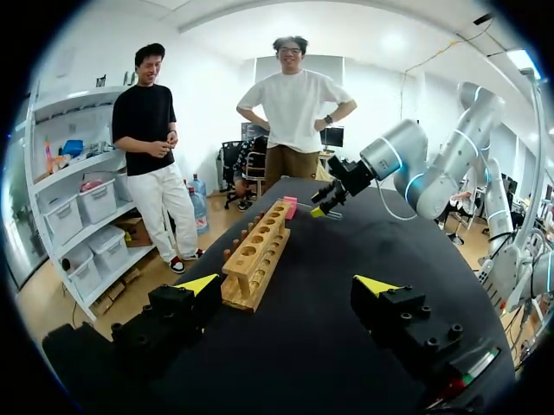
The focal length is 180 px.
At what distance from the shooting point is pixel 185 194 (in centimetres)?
116.0

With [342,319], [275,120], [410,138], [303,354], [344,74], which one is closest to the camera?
[303,354]

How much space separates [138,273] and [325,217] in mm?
1488

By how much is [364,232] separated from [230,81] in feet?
9.890

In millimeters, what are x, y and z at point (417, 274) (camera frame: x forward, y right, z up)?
(307, 291, -139)

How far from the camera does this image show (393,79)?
186.9 cm

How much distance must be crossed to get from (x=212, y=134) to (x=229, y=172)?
75.9 cm

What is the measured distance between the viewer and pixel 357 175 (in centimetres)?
43.4

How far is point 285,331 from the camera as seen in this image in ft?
0.702

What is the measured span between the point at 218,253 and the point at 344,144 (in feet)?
8.703

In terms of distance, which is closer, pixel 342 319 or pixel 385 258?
pixel 342 319

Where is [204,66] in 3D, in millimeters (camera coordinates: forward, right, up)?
(1715, -1102, 1985)

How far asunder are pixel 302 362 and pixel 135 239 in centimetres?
160.2

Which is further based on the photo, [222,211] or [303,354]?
[222,211]

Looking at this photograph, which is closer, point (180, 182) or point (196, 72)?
point (180, 182)

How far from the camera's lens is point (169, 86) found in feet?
4.564

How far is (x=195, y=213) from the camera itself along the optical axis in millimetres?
1626

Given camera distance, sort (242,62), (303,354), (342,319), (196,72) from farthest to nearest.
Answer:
(242,62), (196,72), (342,319), (303,354)

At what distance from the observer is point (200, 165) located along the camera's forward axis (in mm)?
2330

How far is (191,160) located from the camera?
84.25 inches

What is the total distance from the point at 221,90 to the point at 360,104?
2.100 m

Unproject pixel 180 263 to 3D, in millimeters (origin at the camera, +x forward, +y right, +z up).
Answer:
(1243, -838, -416)

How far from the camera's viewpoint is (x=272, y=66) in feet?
7.454
